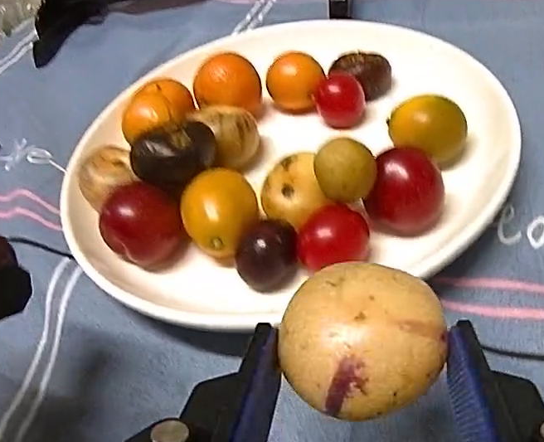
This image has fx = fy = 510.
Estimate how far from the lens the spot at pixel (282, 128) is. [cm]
31.6 cm

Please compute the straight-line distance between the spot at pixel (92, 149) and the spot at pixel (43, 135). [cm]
10.5 cm

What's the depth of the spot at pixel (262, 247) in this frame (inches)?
8.5 in

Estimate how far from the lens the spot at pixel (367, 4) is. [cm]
43.1 cm

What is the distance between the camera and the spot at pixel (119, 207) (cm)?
23.5 cm

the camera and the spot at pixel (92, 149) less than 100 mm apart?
No

